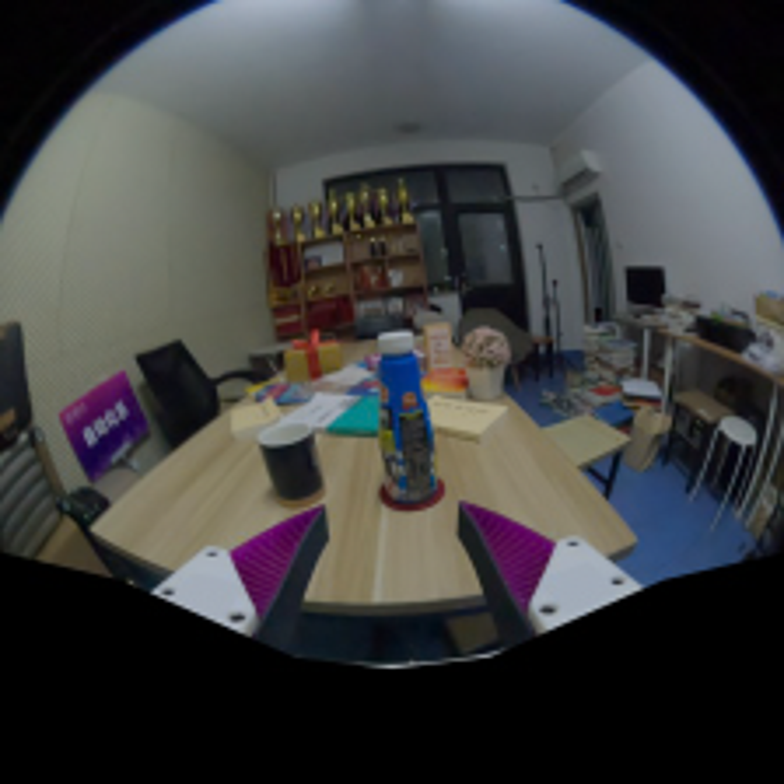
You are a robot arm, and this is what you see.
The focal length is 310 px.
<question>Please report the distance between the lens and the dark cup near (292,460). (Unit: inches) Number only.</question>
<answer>14.7</answer>
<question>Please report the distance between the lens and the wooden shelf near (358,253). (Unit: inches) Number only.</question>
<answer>128.8</answer>
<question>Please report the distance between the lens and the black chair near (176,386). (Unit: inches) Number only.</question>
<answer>56.6</answer>
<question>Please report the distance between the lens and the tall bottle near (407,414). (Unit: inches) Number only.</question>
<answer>13.5</answer>
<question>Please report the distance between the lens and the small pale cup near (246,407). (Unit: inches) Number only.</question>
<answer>32.1</answer>
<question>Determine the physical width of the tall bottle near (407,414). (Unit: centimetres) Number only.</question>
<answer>5.6</answer>
